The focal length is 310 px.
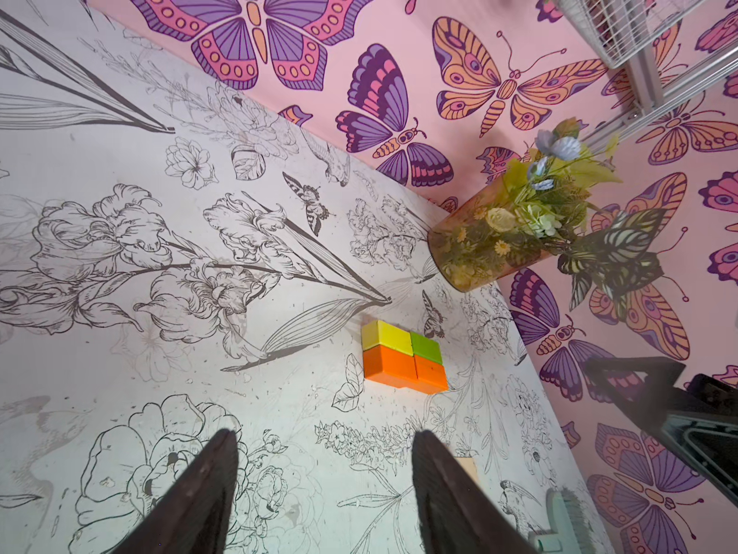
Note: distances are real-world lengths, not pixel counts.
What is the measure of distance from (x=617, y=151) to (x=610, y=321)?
1.148 feet

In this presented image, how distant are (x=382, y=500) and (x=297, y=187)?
14.13 inches

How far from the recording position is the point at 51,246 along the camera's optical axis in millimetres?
193

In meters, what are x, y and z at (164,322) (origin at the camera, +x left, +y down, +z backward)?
(0.163, 0.034, -0.227)

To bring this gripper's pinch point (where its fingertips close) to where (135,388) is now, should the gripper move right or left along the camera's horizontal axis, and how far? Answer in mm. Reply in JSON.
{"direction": "left", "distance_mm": 149}

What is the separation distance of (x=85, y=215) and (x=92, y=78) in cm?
15.5

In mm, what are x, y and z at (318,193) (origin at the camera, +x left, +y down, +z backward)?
(79, -117, -455)

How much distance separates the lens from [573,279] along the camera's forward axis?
531 millimetres

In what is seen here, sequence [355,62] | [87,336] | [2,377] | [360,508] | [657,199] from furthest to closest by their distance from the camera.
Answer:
[657,199]
[355,62]
[360,508]
[87,336]
[2,377]

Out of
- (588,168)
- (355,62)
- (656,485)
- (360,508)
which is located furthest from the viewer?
(656,485)

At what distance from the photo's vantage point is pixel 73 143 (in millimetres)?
231

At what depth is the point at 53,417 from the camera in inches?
6.35

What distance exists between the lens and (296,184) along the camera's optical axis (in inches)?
16.74

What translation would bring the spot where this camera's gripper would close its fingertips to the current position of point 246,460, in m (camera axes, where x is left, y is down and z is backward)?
(0.082, 0.084, -0.137)

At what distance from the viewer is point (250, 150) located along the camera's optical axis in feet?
1.27

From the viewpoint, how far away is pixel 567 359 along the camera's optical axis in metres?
0.77

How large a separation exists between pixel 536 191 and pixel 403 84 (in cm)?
27.4

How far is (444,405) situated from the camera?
453 mm

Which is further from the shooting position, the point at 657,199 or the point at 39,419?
the point at 657,199

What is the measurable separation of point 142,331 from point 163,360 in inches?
1.02

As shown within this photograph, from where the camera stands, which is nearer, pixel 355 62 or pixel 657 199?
pixel 355 62

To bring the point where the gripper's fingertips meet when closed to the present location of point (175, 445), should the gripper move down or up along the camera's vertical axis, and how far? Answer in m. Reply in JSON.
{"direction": "down", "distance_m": 0.061}

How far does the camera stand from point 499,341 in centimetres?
69.2

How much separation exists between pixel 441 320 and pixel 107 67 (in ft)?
1.79

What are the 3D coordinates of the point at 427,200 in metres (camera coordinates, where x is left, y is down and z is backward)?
(-0.133, -0.173, -0.764)

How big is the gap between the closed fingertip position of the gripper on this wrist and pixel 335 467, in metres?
0.22

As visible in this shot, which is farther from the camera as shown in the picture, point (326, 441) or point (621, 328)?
point (621, 328)
